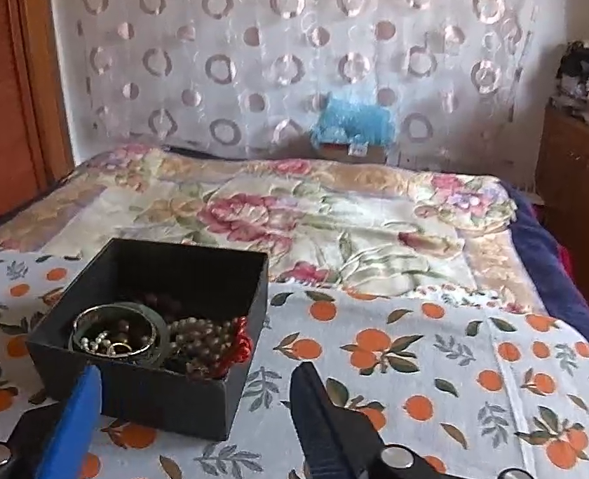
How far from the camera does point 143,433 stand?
235 millimetres

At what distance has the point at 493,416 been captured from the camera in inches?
10.22

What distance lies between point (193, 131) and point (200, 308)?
195.2 cm

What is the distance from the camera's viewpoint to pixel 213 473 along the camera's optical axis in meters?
0.22

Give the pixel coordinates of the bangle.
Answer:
[121,336]

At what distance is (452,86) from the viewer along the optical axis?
1.86 metres

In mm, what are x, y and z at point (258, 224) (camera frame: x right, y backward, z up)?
(-91, -1092, 37)

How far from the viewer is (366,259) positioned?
0.96 m

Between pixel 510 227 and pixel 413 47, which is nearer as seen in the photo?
pixel 510 227

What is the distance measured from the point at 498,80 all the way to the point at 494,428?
1.97m

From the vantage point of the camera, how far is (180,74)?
6.512ft

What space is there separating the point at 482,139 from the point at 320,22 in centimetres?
93.6

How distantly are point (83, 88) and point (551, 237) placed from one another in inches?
88.13

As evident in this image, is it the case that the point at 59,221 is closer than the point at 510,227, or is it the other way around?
the point at 59,221

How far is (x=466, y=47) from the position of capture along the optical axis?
1758 mm

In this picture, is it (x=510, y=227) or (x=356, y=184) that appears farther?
(x=356, y=184)

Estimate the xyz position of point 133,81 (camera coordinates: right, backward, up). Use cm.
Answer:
(-79.3, -201.5, 83.5)

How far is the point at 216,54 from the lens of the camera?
1.92m
